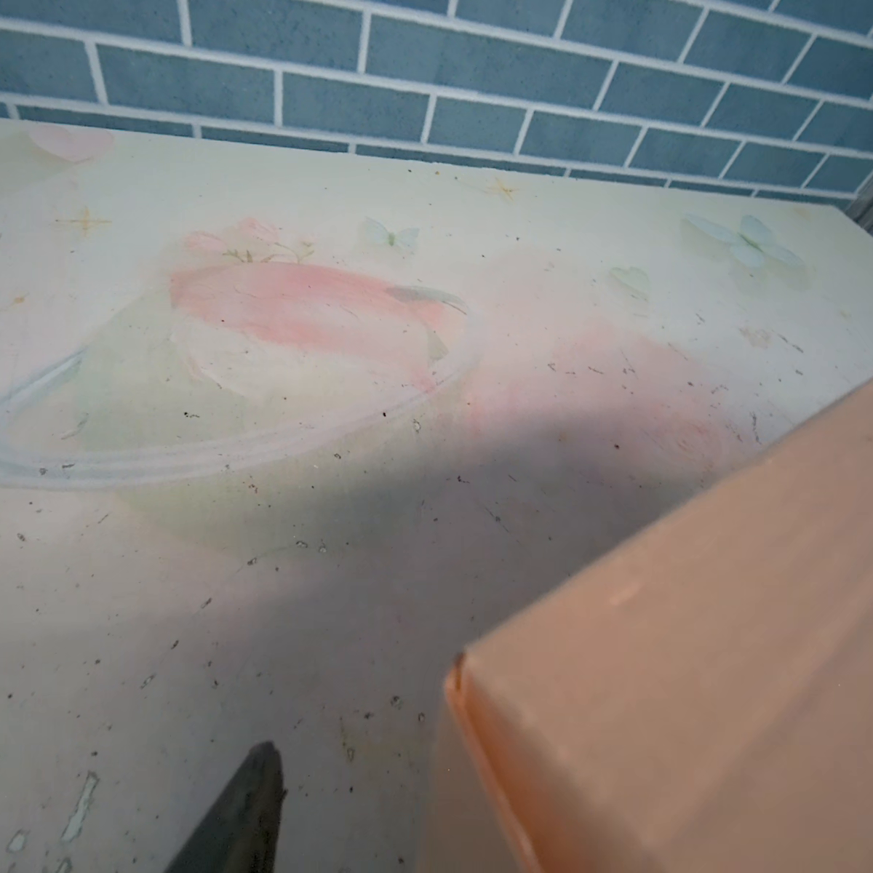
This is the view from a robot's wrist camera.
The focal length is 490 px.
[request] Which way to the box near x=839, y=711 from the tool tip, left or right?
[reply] right
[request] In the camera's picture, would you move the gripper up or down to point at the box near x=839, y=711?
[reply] up
